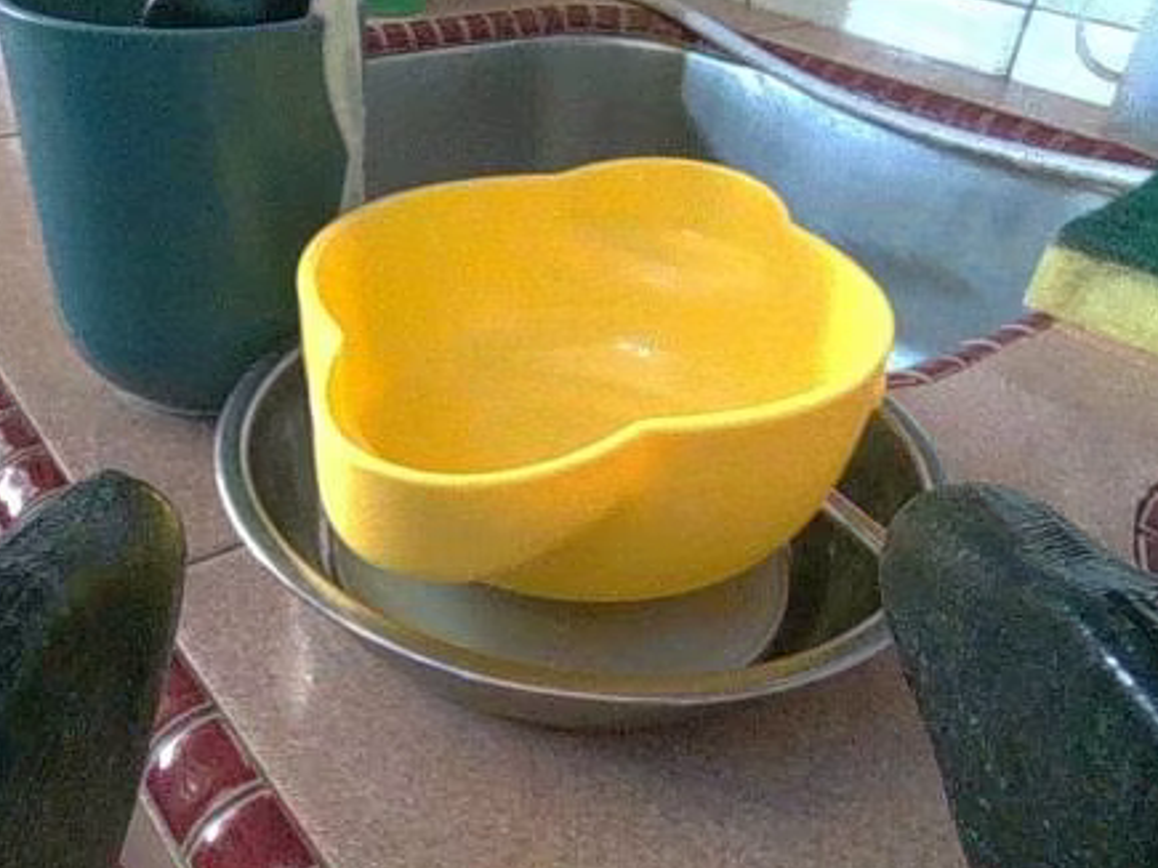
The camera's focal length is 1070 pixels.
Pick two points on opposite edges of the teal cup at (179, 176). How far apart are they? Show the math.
Physical span ≈ 7.4 cm
Opposite edges: (34, 209), (341, 141)
Apparent span = √((341 − 34)² + (209 − 141)²) = 314 px
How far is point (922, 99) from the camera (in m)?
0.542
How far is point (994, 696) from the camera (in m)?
0.079
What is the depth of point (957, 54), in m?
0.594
